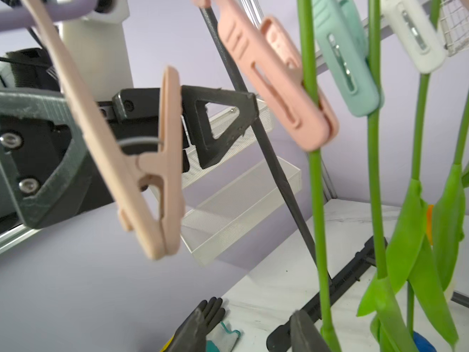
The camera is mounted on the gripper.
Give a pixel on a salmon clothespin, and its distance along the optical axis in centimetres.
(278, 81), 8.5 cm
